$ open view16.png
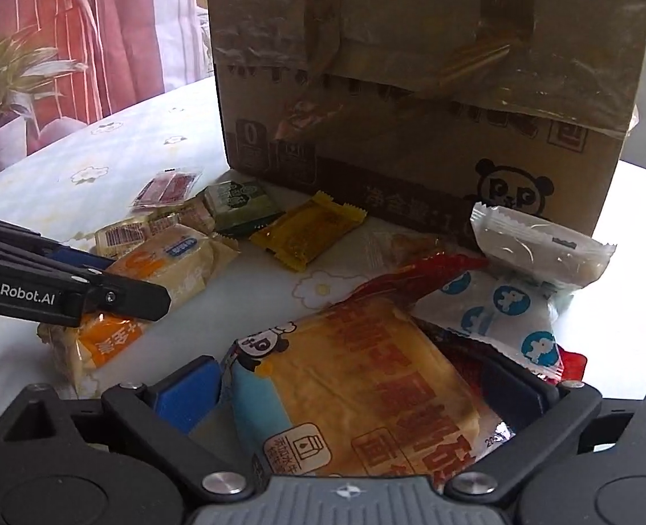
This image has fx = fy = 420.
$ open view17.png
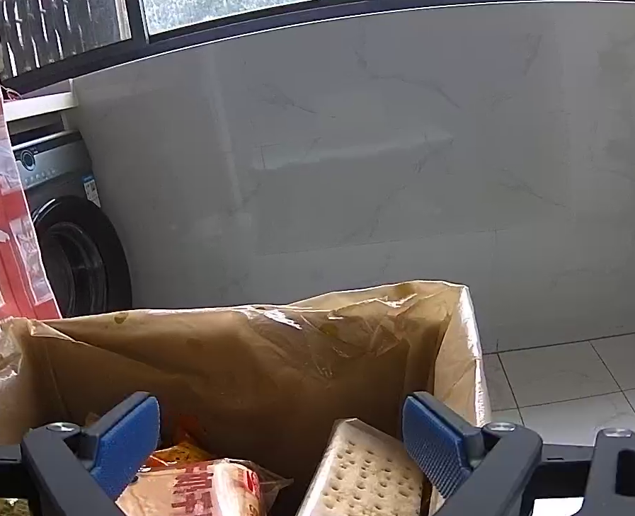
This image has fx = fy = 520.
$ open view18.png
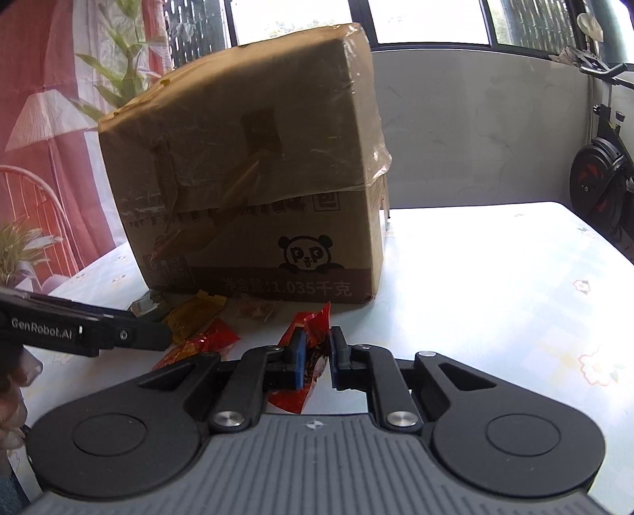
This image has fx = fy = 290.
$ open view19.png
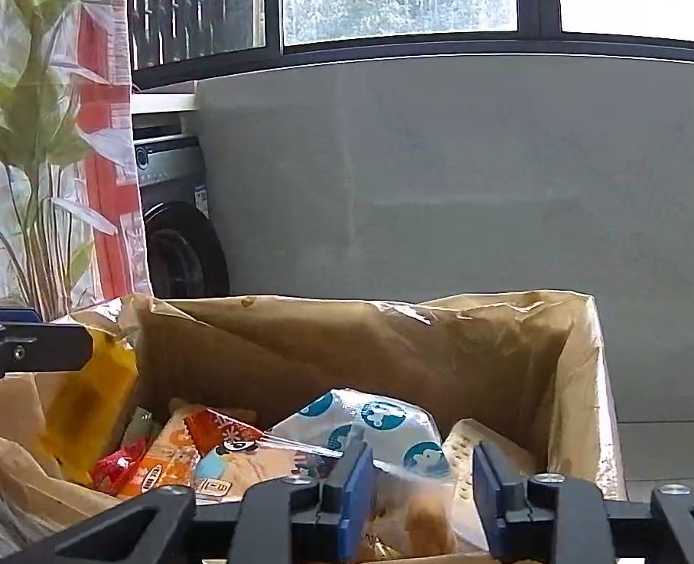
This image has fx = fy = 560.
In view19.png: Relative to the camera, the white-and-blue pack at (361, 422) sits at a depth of 19 centimeters.
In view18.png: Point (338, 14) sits 119 centimeters from the camera.
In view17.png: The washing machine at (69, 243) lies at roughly 124 centimeters from the camera.
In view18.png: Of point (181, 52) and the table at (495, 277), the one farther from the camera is point (181, 52).
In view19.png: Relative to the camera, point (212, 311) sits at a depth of 37 centimeters.
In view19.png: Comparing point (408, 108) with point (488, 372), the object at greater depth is point (408, 108).
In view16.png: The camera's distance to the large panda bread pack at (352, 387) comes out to 14 centimeters.
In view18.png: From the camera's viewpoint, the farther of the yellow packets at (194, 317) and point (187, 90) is the yellow packets at (194, 317).
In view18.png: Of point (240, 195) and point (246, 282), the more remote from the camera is point (246, 282).
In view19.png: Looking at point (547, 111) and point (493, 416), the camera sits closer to point (493, 416).
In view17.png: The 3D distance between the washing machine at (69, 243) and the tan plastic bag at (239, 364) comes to 112 centimeters.
